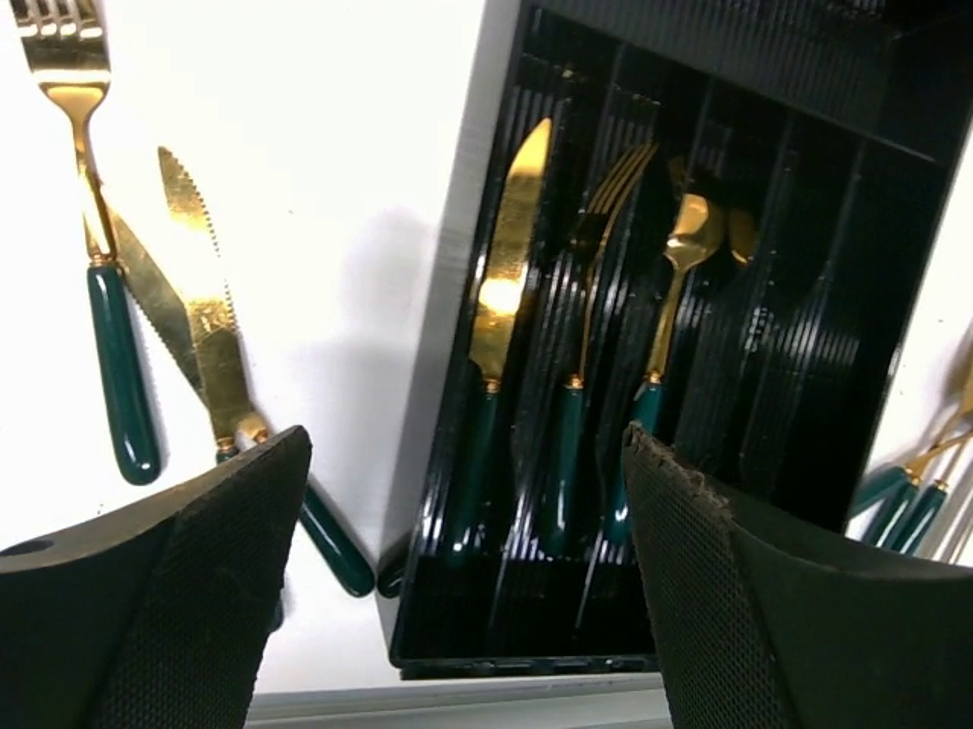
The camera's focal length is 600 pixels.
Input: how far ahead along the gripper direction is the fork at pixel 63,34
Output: ~12.7 cm
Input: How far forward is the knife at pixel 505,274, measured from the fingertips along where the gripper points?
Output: ~10.9 cm
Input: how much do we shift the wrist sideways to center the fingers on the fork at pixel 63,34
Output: Left: 13.5 cm
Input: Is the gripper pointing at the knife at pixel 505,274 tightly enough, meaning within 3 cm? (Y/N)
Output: N
